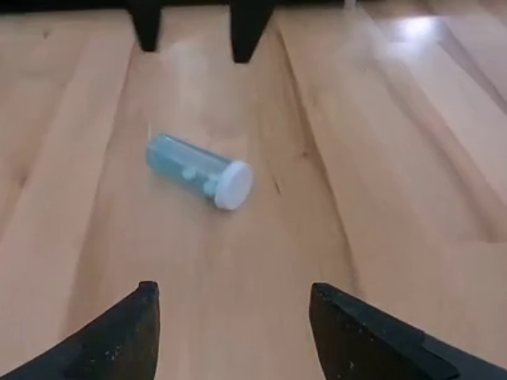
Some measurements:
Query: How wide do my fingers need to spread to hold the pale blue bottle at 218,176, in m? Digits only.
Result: 0.023
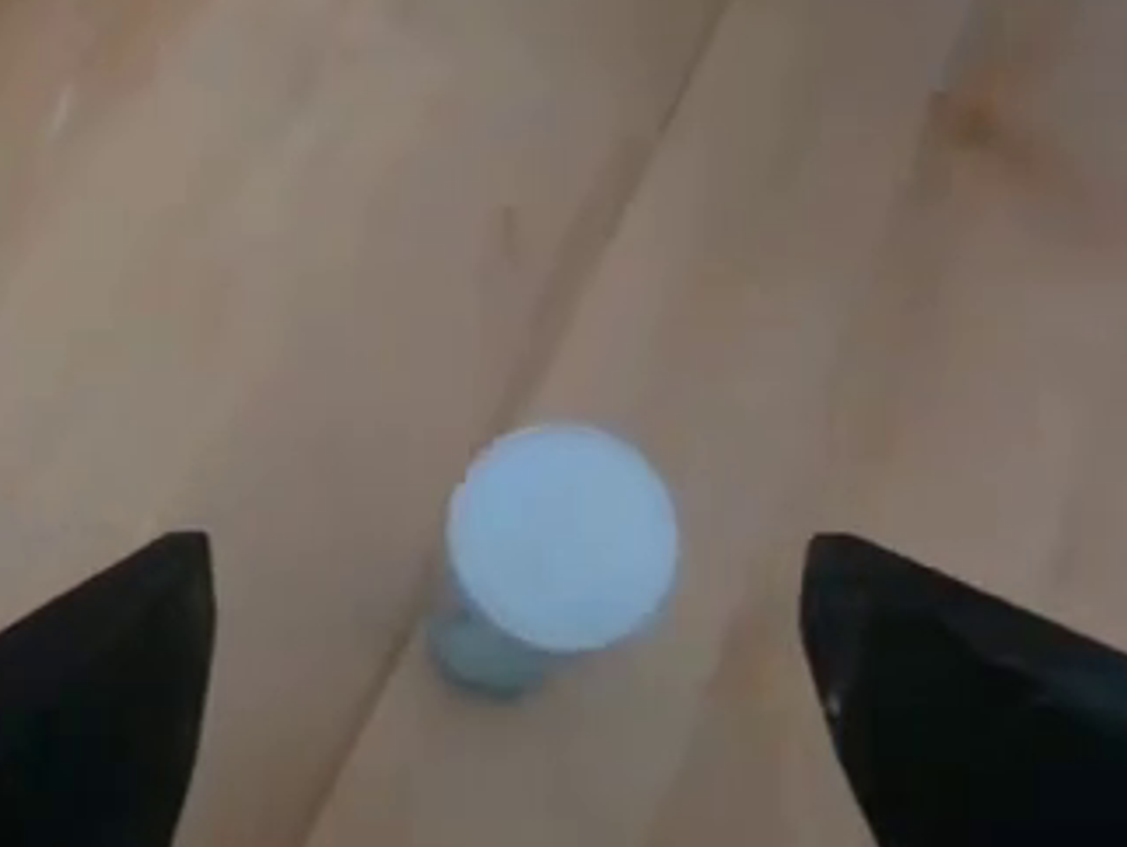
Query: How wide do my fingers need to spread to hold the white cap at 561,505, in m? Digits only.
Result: 0.029
